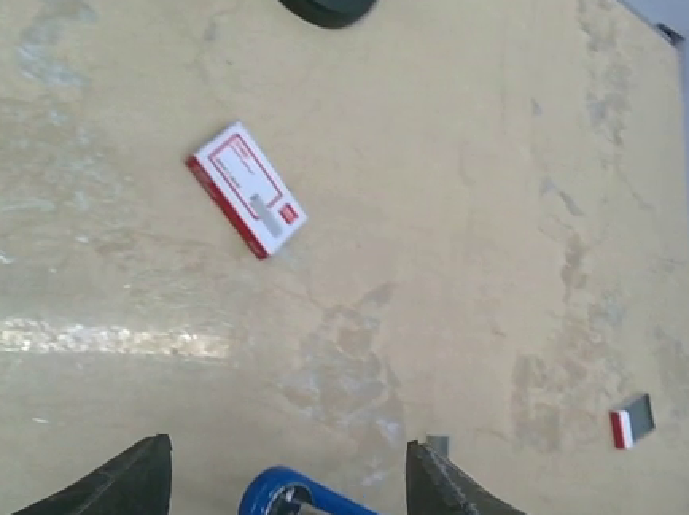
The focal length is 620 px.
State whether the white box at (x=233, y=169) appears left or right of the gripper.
Left

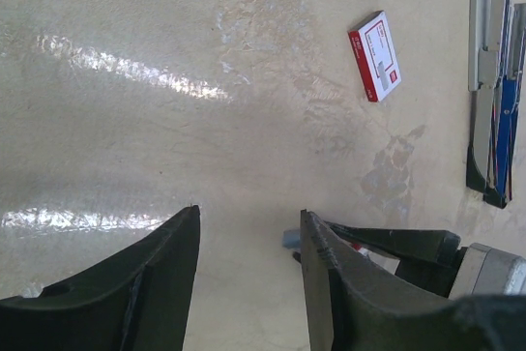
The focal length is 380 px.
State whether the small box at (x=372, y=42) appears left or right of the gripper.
Right

